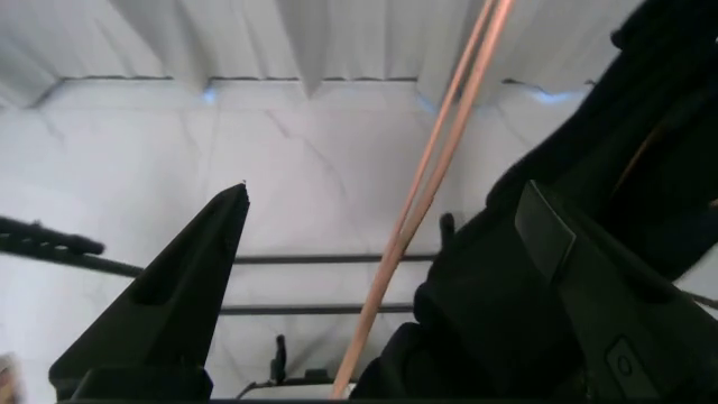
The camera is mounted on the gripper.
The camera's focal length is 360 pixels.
Tell me the distance from the camera to the spot at pixel (296, 194). Reply in plain English.
The photo places the spot at pixel (296, 194) at a depth of 111.5 cm.

Tell me the distance from the camera to the spot at pixel (232, 166). Reply in plain English.
The photo places the spot at pixel (232, 166) at a depth of 114.5 cm.

Tell me the distance from the camera to the spot at pixel (347, 80). Reply in plain English.
The photo places the spot at pixel (347, 80) at a depth of 122.4 cm.

Tell me the distance from the camera to the spot at pixel (395, 286). Reply in plain English.
The photo places the spot at pixel (395, 286) at a depth of 103.1 cm.

Tell me the distance from the camera to the spot at pixel (542, 99). Reply in plain English.
The photo places the spot at pixel (542, 99) at a depth of 119.6 cm.

Tell me the distance from the camera to the spot at pixel (353, 227). Reply in plain English.
The photo places the spot at pixel (353, 227) at a depth of 108.1 cm.

